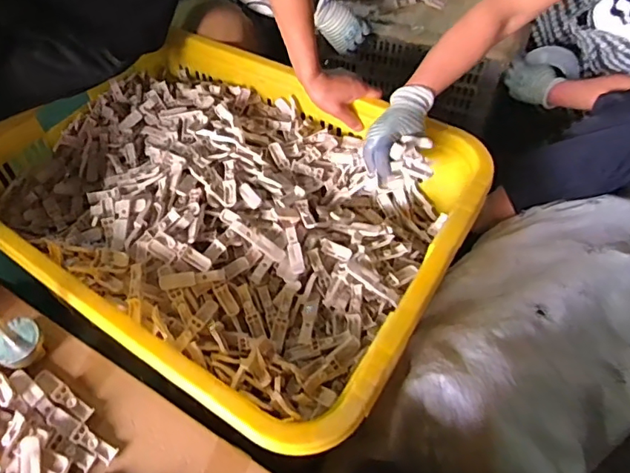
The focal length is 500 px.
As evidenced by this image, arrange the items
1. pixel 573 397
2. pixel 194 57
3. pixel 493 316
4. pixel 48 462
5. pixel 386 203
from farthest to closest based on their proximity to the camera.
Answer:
1. pixel 194 57
2. pixel 386 203
3. pixel 493 316
4. pixel 573 397
5. pixel 48 462

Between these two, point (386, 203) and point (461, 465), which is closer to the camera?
point (461, 465)

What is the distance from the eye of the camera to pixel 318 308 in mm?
833

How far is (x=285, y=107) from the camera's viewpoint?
42.13 inches

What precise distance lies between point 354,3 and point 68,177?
1064 mm

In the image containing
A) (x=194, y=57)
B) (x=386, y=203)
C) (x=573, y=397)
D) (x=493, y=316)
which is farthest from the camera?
(x=194, y=57)

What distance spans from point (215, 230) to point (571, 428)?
1.978 feet

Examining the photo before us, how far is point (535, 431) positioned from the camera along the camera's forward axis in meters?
0.749

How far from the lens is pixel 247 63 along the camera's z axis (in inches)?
42.55

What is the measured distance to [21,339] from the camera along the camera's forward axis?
655 mm

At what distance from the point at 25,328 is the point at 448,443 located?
639 mm

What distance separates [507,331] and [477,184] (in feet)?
0.794

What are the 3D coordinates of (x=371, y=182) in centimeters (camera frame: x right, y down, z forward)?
(9.9, -10.1, 94.0)

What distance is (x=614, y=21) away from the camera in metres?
1.156

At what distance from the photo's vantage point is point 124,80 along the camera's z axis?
111.9 cm

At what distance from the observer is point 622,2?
1119mm

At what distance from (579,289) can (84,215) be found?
2.931ft

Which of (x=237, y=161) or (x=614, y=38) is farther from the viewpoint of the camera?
(x=614, y=38)

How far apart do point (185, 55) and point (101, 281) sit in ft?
2.071

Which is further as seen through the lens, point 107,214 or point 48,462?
point 107,214

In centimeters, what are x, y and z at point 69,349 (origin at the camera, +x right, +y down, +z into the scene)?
(-35.9, 16.4, 70.0)

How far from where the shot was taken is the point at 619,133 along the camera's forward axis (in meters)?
1.110

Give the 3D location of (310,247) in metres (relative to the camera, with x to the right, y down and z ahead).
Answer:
(-0.012, 0.018, 0.871)
